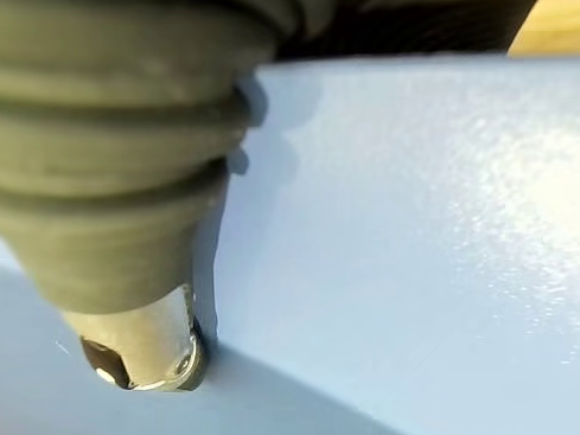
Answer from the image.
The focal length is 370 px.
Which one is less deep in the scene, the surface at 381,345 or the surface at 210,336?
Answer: surface at 381,345
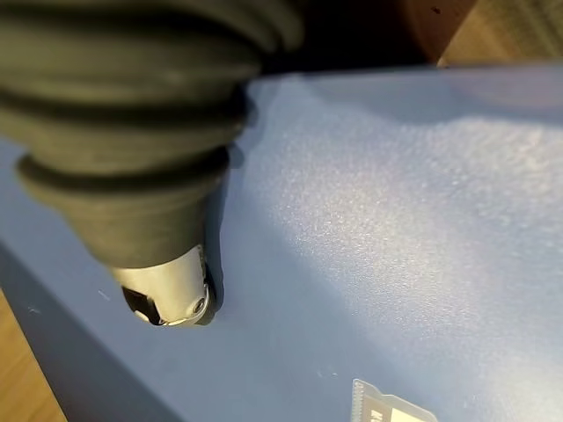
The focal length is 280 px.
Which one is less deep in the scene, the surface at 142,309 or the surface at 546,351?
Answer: surface at 546,351
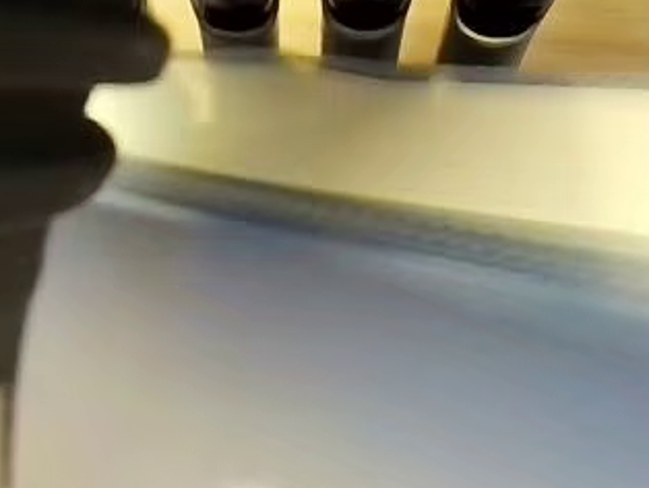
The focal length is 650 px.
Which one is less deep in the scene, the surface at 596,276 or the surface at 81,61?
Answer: surface at 81,61
